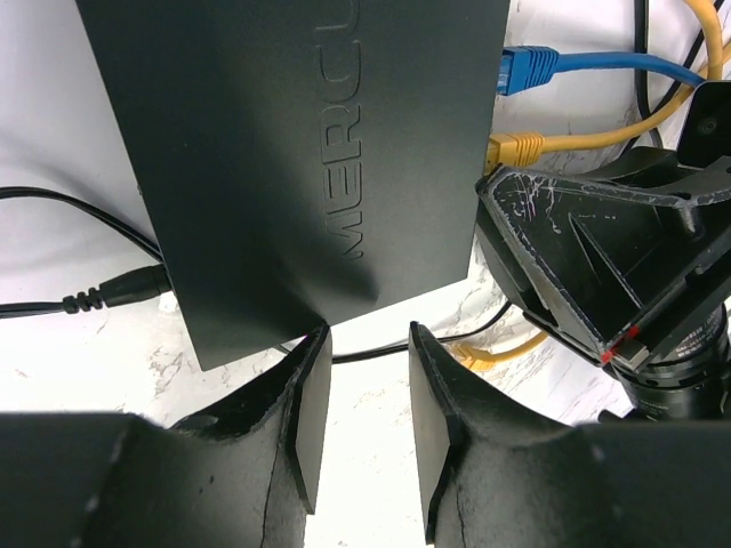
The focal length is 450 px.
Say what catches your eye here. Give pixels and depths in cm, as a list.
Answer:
- black power plug (115, 291): 13.1 cm

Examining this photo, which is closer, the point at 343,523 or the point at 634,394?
the point at 634,394

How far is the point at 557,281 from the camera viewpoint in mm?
162

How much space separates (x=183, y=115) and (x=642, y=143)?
0.25 metres

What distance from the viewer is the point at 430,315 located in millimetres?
231

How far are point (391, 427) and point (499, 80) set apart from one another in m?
0.21

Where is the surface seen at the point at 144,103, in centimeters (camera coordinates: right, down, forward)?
(-4.5, -3.4, 8.8)

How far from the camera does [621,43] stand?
19.6cm

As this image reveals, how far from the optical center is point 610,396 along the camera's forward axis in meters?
0.52

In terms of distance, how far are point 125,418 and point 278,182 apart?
3.39 inches

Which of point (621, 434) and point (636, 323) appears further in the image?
point (636, 323)

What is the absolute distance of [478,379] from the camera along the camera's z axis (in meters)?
0.10

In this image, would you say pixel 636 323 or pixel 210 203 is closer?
pixel 210 203

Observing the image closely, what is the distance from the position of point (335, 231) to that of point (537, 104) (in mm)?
116

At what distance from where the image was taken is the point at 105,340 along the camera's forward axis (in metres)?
0.14

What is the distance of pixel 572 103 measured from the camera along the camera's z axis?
0.658 feet

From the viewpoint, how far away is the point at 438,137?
5.16 inches

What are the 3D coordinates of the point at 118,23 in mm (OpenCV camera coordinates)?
(-46, -45, 79)
